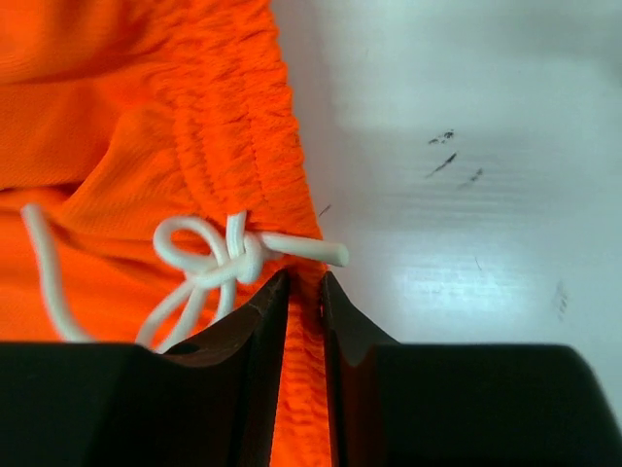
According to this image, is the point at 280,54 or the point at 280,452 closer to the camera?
the point at 280,54

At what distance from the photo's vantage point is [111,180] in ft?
0.51

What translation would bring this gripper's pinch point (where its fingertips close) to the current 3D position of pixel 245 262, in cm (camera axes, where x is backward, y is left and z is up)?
(-0.4, 2.3, 0.8)

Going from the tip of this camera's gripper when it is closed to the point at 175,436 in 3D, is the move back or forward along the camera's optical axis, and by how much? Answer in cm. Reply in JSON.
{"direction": "back", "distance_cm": 9.8}

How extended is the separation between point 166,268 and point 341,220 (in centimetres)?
8.4

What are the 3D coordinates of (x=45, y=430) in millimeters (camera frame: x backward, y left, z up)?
(-32, 23, -16)

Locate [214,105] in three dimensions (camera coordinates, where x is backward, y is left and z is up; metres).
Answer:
(-0.149, 0.041, 0.052)

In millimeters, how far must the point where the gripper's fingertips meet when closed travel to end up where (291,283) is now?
7

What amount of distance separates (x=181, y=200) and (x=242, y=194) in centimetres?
3.0

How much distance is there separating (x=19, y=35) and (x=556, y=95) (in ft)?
0.69

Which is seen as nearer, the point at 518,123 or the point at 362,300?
the point at 518,123

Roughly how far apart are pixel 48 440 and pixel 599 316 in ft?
0.71

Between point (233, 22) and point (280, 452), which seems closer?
point (233, 22)

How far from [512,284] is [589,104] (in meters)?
0.08

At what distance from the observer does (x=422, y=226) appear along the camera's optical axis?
0.17 m

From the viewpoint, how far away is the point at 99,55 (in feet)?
0.48

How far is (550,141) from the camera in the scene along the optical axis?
0.500 feet

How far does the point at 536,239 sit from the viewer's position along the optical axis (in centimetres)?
16.8

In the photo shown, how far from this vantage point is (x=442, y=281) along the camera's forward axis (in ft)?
0.59

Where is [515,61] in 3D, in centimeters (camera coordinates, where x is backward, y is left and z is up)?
(-14.4, -7.8, 6.8)

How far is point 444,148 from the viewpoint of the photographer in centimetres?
15.8

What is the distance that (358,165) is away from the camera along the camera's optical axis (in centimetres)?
16.5

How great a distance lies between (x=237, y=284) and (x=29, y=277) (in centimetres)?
10.3

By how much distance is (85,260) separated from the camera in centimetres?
17.3

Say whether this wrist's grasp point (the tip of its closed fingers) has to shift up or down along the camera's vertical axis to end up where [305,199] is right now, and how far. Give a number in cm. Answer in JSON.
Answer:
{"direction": "up", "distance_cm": 3.3}
